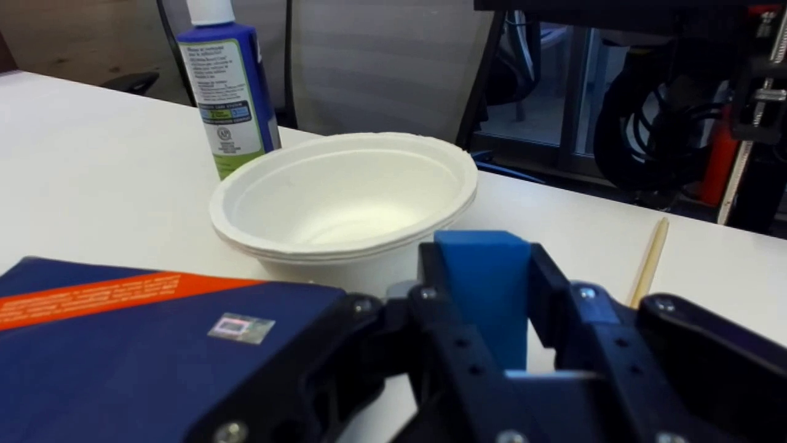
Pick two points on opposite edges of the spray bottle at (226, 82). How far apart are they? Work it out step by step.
Real size ≈ 5.0 cm
Opposite edges: (192, 93), (264, 71)
Apparent size = √((264 - 192)² + (93 - 71)²) = 75 px
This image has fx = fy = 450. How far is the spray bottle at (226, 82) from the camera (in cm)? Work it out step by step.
Distance from the camera = focal length · real size / apparent size = 450 · 5.0 / 75 = 30.0 cm
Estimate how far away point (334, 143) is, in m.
0.32
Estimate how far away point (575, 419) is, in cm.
8.5
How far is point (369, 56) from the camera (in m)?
0.68
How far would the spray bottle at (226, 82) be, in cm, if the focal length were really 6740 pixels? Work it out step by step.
Distance from the camera = focal length · real size / apparent size = 6740 · 5.0 / 75 = 449.3 cm
